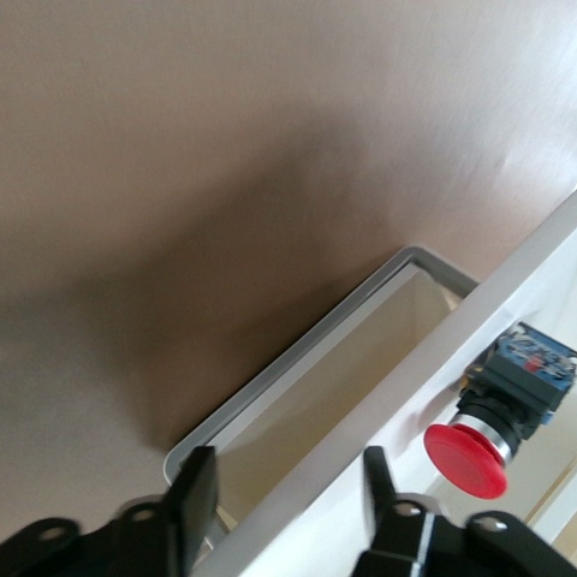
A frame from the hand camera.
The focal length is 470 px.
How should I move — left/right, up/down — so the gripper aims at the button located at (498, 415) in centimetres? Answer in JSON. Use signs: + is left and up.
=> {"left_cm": -8.2, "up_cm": 1.2}
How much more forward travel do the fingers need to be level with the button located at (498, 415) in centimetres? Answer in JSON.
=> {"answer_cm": 2.3}
